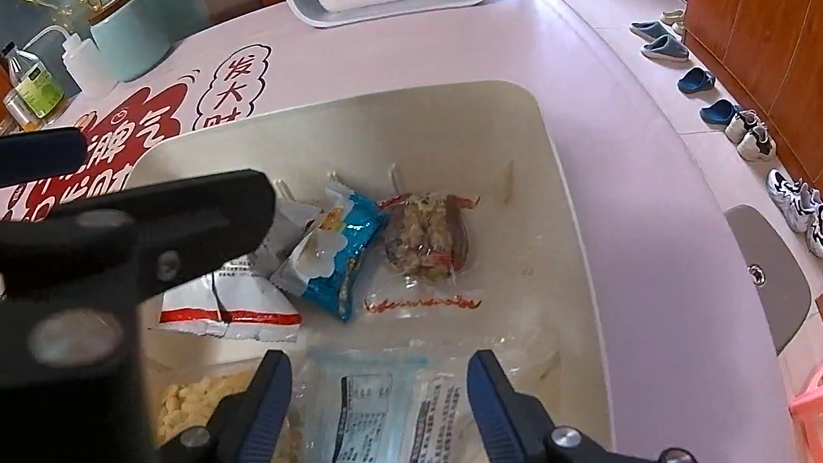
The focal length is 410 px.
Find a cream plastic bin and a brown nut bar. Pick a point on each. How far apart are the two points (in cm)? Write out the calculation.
Cream plastic bin: pixel (563, 195), depth ≈ 14.5 cm
Brown nut bar: pixel (428, 235), depth ≈ 21.4 cm
Offset across the image ≈ 4.8 cm
Depth offset = 21.4 − 14.5 = 6.9 cm
Total distance = √(offset across the image² + depth offset²) = √(4.8² + 6.9²) = 8.4 cm
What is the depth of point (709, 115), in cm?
110.5
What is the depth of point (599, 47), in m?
0.32
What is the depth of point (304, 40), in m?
0.43
